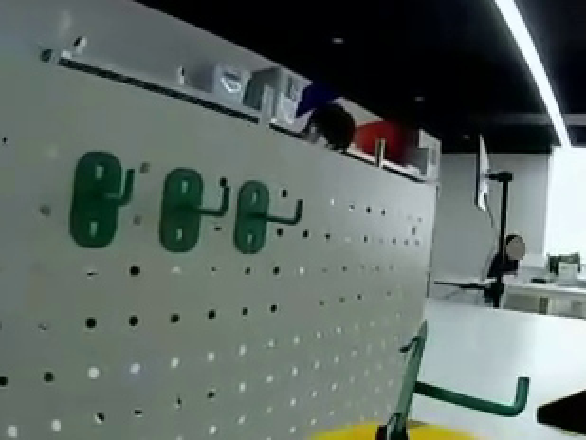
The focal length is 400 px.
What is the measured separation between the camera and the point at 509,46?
289.6 centimetres

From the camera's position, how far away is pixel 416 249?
421mm

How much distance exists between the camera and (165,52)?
2652 millimetres

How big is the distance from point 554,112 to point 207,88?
138.65 inches

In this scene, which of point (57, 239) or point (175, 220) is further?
point (175, 220)

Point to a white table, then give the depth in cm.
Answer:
(539, 376), 78.4 cm

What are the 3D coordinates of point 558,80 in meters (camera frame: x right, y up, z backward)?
(2.605, 1.480, -3.243)

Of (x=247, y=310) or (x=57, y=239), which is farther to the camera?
(x=247, y=310)

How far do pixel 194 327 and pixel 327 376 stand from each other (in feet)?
0.466

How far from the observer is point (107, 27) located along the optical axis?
90.32 inches

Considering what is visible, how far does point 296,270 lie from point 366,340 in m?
0.124

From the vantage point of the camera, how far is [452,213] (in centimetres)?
516.4

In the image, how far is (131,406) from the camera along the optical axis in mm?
192

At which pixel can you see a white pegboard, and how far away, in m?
[57,401], 0.161 m

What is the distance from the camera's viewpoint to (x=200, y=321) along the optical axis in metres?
0.227

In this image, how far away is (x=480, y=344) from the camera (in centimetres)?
111.3

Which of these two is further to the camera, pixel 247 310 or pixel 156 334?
pixel 247 310

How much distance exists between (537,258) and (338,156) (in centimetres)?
408.7

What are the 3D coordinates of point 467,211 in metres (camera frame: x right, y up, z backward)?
(2.325, 0.127, -5.025)
